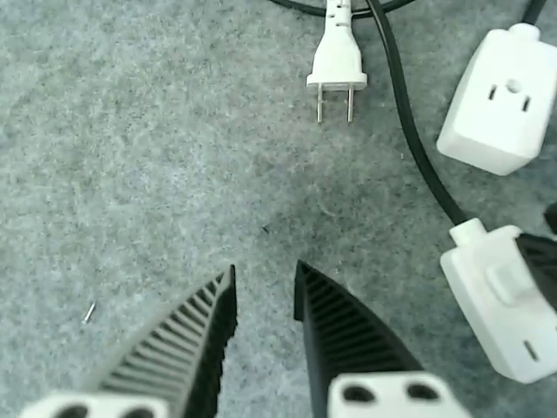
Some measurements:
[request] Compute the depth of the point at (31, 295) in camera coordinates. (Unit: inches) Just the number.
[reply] 5.6
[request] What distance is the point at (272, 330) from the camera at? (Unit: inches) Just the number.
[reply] 5.4
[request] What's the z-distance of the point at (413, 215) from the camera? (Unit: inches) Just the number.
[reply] 5.4
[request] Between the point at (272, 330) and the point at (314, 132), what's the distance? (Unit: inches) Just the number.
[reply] 2.8
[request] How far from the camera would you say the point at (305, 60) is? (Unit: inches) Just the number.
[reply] 5.4
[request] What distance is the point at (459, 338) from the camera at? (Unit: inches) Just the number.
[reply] 5.2
